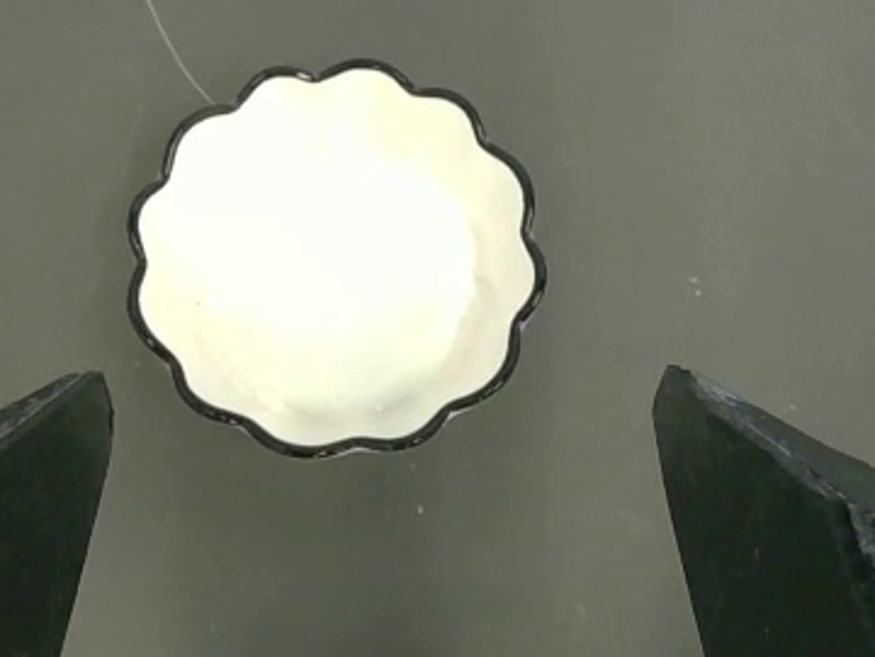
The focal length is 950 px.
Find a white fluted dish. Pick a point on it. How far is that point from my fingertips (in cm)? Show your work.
Where the fingertips would meet: at (378, 396), depth ≈ 14.9 cm
White fluted dish: at (331, 254), depth ≈ 34.9 cm
Forward = object depth − fingertip depth = 34.9 − 14.9 = 20.0 cm
Right of the fingertips ≈ -1.6 cm
Down from the fingertips ≈ -2.6 cm
Distance = √(forward² + right² + down²) = √(20.0² + (-1.6)² + (-2.6)²) = 20.2 cm
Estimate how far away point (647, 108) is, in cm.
38.6
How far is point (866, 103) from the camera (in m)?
0.387
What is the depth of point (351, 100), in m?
0.344
